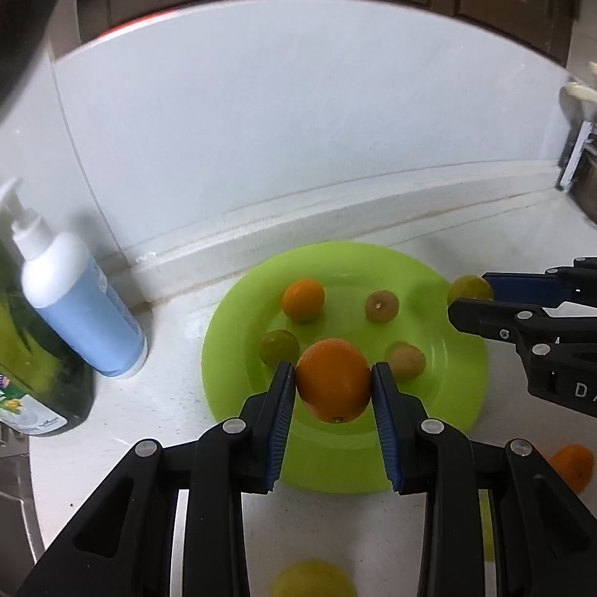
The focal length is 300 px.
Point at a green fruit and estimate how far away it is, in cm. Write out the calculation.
Position in the image: (277, 345)
Opposite edges: (259, 353), (298, 343)
Size in the image = √((298 - 259)² + (353 - 343)²) = 40 px
Physical size ≈ 3.0 cm
Depth = focal length · physical size / size in the image = 300 · 3.0 / 40 = 22.5 cm
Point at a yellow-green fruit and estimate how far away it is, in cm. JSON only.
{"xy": [475, 287], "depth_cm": 15.1}
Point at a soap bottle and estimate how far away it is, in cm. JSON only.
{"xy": [85, 296], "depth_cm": 14.5}
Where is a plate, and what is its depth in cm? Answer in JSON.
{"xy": [326, 457], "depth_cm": 17.1}
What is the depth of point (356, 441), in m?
0.182
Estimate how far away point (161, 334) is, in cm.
24.2
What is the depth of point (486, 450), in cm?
6.7
